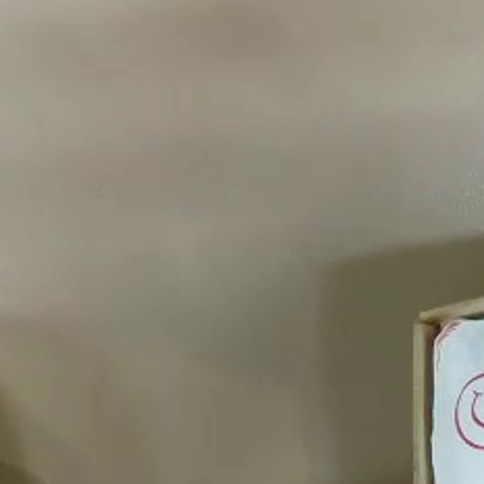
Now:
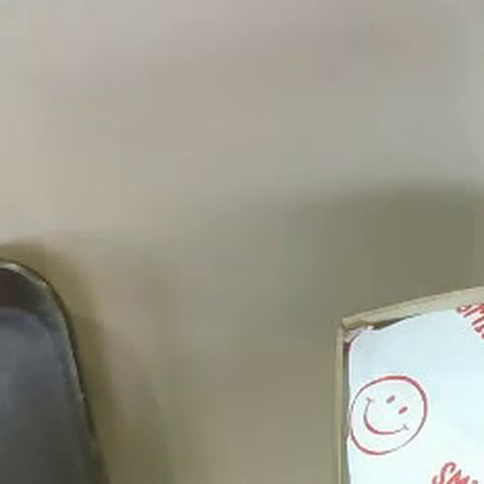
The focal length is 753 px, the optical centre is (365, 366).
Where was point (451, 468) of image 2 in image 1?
moved
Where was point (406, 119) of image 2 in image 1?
out of view
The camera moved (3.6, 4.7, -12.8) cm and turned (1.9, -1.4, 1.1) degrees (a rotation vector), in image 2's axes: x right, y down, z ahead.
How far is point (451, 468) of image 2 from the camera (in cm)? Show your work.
Match in image 1: it moved, so can't triangulate
Estimated depth ≈ 16.4 cm
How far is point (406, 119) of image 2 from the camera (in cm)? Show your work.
Match in image 1: out of view, so can't triangulate
Estimated depth ≈ 27.4 cm
